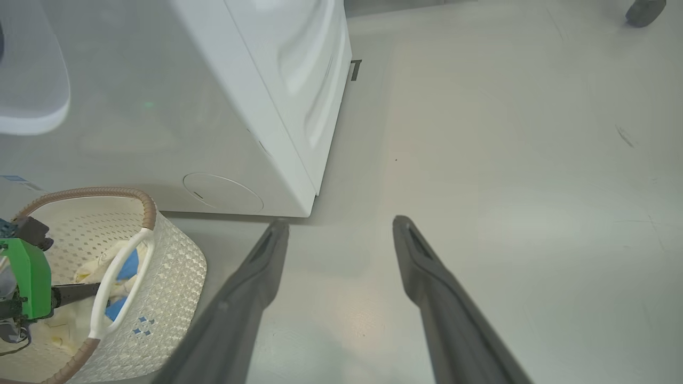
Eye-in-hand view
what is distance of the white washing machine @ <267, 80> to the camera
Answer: Roughly 26.4 centimetres
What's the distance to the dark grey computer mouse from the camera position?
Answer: Not found
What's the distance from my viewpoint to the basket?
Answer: Roughly 31.3 centimetres
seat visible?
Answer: Nope
